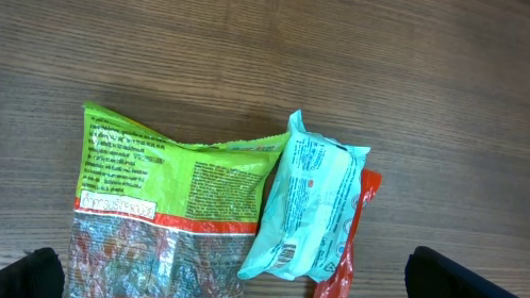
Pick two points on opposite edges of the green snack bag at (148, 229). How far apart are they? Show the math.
Real span ≈ 12.3 cm
Opposite edges: (73, 219), (251, 244)
Span in the image = √((251 - 73)² + (244 - 219)²) = 180 px
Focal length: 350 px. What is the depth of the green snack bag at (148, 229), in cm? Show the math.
Depth = focal length × real span / span in the image = 350 × 12.3 / 180 = 23.9 cm
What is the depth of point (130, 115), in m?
0.25
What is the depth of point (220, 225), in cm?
24.0
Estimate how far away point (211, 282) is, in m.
0.24
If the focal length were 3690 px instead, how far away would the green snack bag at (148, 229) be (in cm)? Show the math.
Depth = focal length × real span / span in the image = 3690 × 12.3 / 180 = 252.2 cm
